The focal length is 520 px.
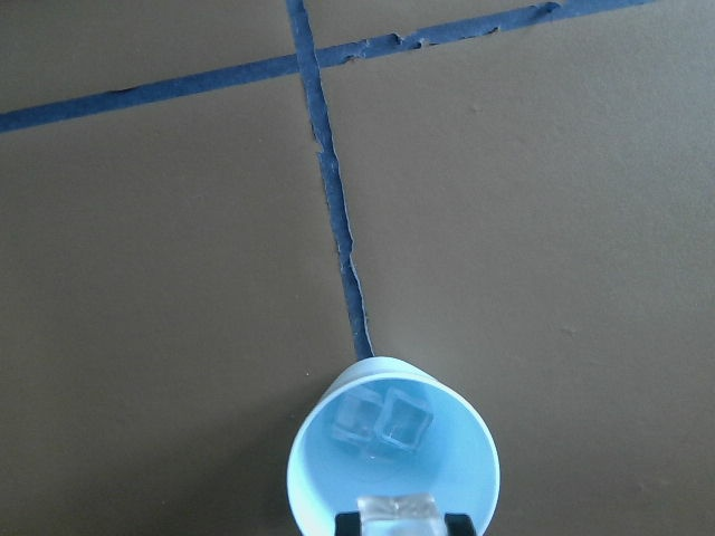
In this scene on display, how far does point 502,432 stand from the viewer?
0.886 ft

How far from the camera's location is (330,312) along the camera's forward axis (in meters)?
0.268

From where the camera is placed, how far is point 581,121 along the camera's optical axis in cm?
26.6

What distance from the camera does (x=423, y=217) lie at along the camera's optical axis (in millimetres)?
267

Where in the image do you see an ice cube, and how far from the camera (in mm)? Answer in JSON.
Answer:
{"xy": [399, 508], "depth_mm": 154}

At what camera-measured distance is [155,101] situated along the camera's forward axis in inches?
10.41

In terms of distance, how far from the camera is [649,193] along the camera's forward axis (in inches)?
10.52

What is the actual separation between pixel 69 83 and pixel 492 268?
0.778 ft

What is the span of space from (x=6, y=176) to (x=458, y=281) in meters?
0.240

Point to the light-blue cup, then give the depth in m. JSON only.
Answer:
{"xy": [475, 448], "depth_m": 0.205}

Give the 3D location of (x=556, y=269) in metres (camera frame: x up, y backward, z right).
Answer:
(-0.002, -0.268, 0.103)

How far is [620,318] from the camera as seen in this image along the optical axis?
0.269m

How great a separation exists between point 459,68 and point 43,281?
0.241 meters

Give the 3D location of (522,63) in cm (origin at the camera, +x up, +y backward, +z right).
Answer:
(10.4, -26.5, 8.4)

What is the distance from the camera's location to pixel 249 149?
26.5cm

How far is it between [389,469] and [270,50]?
220mm
